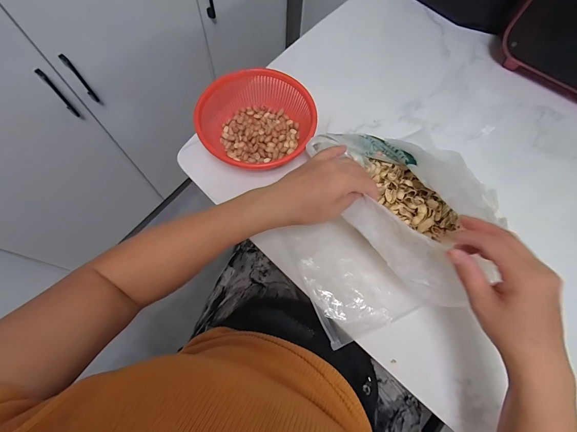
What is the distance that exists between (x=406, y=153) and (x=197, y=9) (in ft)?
2.227

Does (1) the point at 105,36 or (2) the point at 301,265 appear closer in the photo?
(2) the point at 301,265

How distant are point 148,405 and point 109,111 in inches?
29.49

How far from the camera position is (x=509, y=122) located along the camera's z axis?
0.536 metres

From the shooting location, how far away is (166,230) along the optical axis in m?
0.315

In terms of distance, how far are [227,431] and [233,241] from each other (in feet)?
0.529

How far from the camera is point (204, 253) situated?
12.27 inches

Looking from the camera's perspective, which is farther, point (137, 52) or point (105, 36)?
point (137, 52)

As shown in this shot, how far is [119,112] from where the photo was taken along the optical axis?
766mm

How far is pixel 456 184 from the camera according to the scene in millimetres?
373

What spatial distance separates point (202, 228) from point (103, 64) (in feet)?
1.902

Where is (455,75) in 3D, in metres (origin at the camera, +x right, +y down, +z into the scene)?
(0.319, -0.268, 0.564)

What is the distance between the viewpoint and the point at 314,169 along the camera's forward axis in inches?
12.37

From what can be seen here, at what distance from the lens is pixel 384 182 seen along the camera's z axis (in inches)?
17.57

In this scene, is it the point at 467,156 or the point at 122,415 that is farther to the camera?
the point at 467,156

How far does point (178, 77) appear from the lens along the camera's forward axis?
84.0cm

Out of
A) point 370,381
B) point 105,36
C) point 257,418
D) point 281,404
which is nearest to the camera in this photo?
point 257,418

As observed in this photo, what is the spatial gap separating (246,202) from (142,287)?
0.137 m

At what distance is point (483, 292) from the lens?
269mm

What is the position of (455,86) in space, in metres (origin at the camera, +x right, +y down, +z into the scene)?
(0.314, -0.244, 0.556)

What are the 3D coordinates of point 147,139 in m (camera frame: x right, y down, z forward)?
(-0.428, -0.233, 0.900)

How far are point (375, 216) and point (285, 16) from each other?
1.003 meters

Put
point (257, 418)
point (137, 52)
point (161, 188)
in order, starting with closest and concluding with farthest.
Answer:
point (257, 418)
point (137, 52)
point (161, 188)
